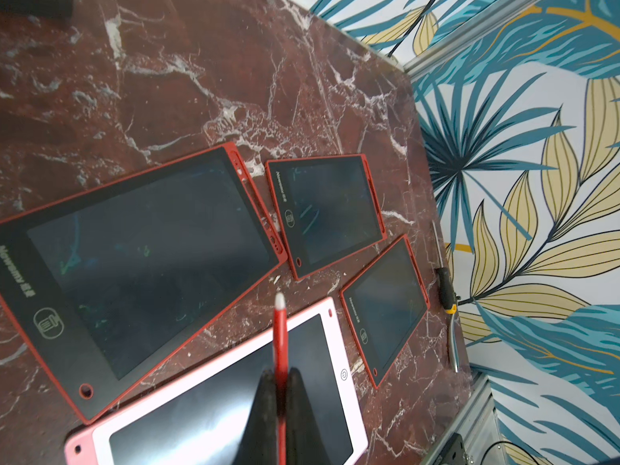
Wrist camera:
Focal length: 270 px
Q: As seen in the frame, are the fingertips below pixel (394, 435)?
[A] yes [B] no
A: B
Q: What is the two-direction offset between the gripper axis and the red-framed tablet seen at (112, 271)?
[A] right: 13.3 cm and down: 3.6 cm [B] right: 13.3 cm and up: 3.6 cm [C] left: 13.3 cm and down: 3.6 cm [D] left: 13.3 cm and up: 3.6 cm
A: C
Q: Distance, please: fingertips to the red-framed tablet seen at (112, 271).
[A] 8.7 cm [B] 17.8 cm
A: B
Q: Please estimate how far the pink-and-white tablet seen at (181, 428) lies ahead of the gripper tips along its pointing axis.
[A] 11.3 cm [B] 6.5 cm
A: B
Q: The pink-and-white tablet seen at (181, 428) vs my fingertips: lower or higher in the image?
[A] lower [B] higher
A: A
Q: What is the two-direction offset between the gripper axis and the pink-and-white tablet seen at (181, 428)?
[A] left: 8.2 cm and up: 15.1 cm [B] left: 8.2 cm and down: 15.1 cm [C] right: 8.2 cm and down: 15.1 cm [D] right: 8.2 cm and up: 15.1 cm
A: B
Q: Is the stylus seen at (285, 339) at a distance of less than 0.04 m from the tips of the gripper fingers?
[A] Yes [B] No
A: A
